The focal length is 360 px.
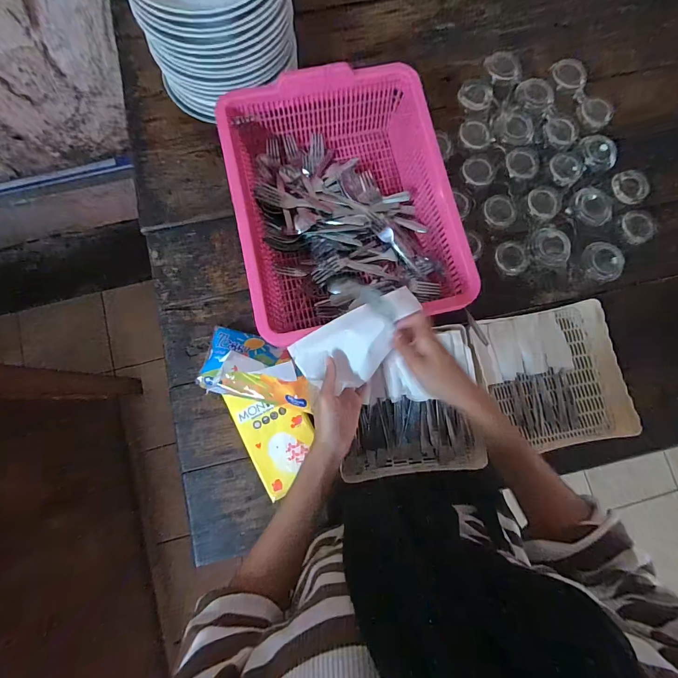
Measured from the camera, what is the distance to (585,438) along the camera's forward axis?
567mm

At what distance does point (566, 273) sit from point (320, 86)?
50.6 cm

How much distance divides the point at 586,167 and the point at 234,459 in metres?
0.735

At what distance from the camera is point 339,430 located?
16.87 inches

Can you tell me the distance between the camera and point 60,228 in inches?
51.84

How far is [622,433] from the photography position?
54.6 centimetres

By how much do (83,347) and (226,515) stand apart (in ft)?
3.499

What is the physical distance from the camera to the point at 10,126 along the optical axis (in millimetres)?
1028

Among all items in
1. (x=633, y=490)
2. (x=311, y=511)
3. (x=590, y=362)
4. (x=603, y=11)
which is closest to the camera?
(x=311, y=511)

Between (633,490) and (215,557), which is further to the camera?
(633,490)

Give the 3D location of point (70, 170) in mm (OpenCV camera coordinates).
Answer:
(-876, -548, 1184)

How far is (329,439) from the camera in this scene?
0.423 m

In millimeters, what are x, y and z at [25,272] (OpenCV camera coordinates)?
(-1136, -242, 1319)

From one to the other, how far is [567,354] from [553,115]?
1.270 ft

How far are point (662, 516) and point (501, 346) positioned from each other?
1.143m

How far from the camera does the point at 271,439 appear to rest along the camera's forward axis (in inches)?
21.79

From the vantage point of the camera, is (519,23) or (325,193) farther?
(519,23)

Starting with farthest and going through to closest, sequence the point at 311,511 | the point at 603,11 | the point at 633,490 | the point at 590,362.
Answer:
the point at 633,490 > the point at 603,11 > the point at 590,362 > the point at 311,511

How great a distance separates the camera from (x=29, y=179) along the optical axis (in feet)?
3.863

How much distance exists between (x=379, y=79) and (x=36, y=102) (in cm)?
98.7

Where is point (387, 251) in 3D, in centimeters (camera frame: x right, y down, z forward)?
(8.1, -14.7, 60.7)

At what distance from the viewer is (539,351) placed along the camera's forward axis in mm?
584

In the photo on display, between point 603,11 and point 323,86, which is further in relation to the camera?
point 603,11
